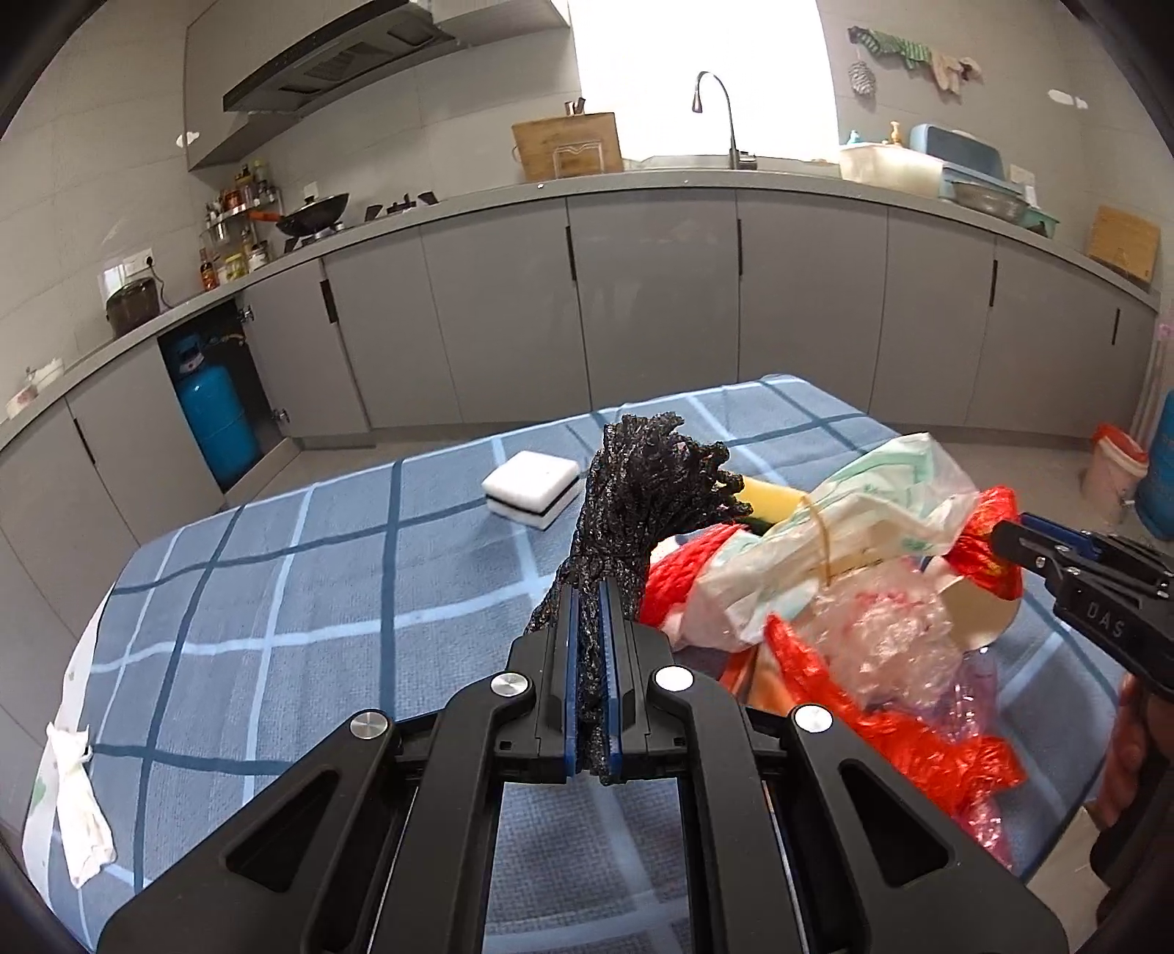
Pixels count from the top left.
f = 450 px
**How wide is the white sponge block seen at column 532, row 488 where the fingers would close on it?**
65 mm

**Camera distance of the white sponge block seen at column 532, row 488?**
324 mm

